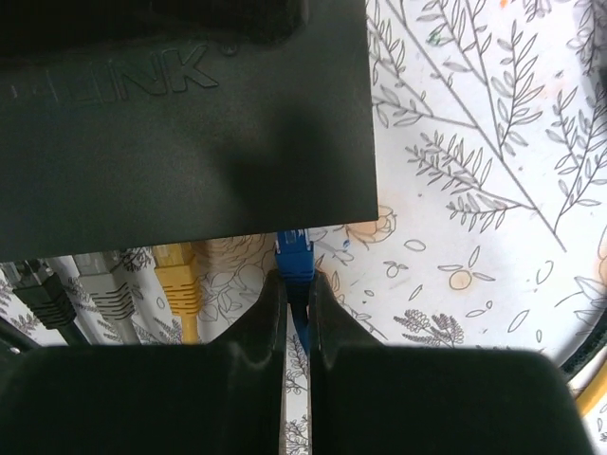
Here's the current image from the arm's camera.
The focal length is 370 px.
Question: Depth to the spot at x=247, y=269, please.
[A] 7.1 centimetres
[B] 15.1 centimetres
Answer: B

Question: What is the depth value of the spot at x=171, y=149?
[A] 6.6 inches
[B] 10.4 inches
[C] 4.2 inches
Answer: C

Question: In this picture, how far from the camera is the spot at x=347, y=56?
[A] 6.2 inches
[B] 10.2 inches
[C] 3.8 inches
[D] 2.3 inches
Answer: C

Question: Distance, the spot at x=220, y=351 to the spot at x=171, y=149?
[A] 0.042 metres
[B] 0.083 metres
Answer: B

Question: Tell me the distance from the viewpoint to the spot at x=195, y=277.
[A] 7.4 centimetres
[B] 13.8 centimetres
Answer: B

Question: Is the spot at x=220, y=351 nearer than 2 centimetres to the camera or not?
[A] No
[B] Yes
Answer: A

